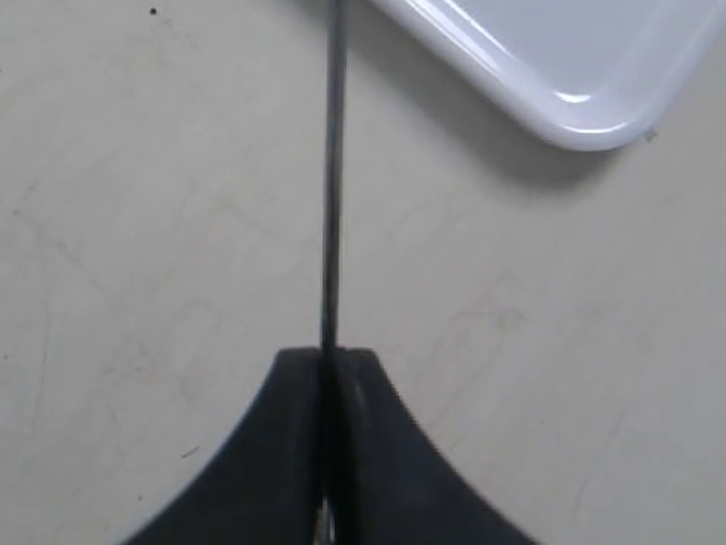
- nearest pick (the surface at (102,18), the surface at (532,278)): surface at (102,18)
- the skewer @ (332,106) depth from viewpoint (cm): 20.9
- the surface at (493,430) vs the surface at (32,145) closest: surface at (32,145)
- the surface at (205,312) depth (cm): 20.3
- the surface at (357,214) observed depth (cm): 21.2
